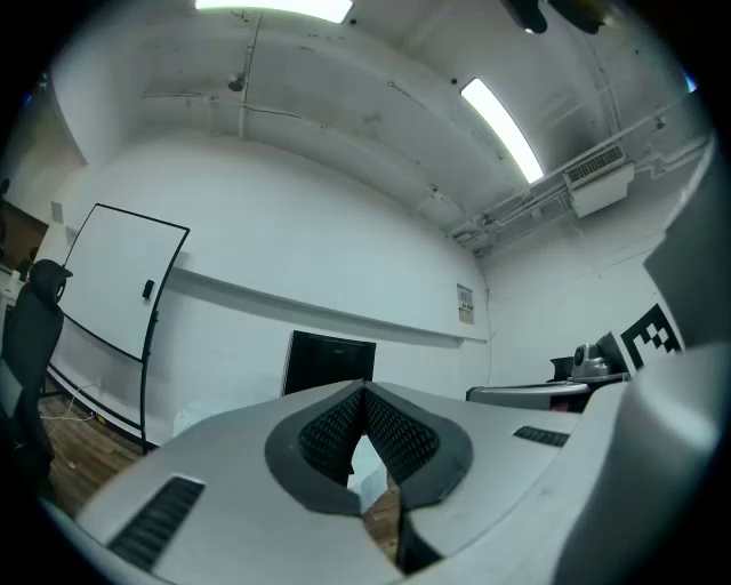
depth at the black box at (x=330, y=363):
0.7m
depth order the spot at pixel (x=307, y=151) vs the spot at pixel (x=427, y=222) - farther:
the spot at pixel (x=427, y=222)
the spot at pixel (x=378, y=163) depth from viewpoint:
1.6m
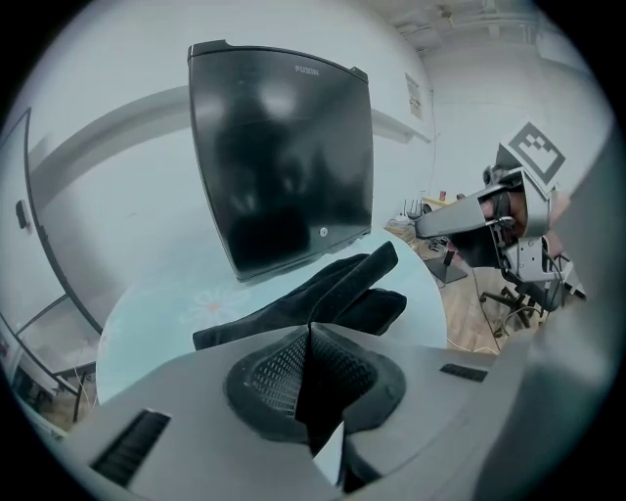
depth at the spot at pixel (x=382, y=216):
1.6m
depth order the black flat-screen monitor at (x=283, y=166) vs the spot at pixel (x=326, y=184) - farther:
the spot at pixel (x=326, y=184)
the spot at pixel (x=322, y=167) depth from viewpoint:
0.3m
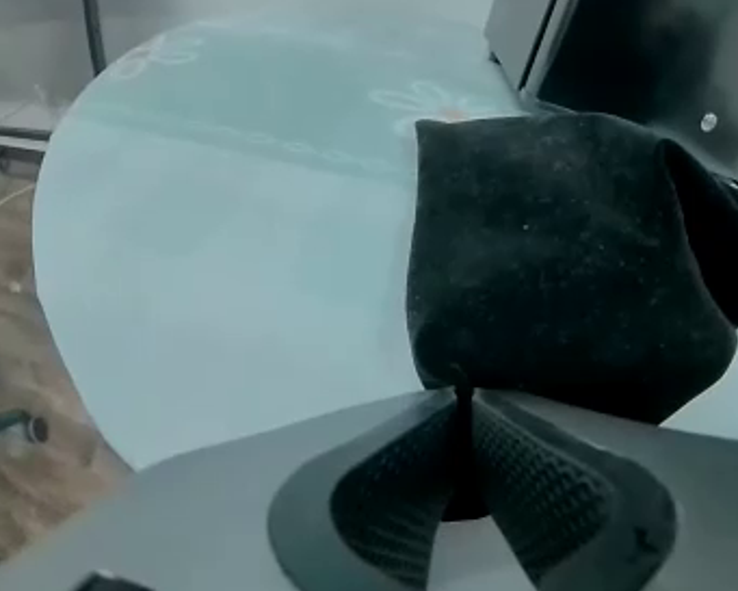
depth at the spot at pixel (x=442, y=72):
0.3m
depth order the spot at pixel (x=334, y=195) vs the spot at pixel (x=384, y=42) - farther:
the spot at pixel (x=384, y=42)
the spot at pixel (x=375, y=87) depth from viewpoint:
0.3m
